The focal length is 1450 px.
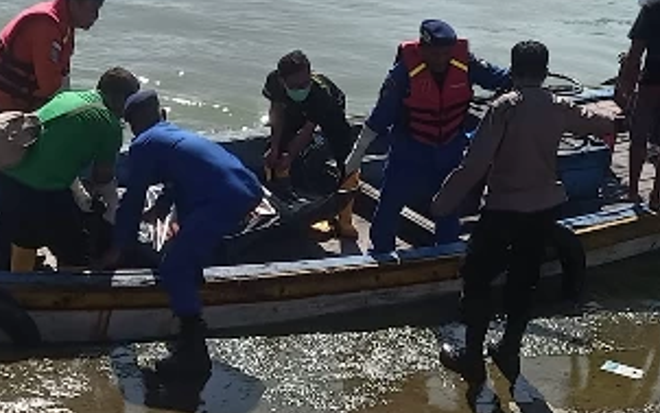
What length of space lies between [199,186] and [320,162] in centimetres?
277

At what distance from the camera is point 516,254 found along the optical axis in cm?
844

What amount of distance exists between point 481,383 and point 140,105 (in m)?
2.68

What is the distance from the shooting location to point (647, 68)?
33.9 ft

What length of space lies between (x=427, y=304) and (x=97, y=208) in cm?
239

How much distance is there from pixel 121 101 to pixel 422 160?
81.9 inches

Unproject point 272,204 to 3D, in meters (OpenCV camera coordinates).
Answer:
(-0.40, -0.01, 9.93)

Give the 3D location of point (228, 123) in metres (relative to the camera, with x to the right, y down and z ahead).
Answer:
(-1.03, -0.85, 14.78)

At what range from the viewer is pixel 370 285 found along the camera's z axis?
9.46 m

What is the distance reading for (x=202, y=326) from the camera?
27.9 ft

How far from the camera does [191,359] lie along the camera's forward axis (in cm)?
848

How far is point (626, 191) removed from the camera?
1141 cm

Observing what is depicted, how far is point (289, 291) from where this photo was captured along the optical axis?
9.15 metres

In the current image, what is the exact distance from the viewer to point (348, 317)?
960 cm

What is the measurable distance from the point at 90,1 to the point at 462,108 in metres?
2.46

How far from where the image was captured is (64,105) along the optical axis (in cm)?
838

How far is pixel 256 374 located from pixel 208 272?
2.28 feet

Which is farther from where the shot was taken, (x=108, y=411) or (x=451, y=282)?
(x=451, y=282)

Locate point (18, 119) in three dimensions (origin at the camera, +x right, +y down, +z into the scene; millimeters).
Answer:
(-1761, -494, 8239)

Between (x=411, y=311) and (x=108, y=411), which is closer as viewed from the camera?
(x=108, y=411)
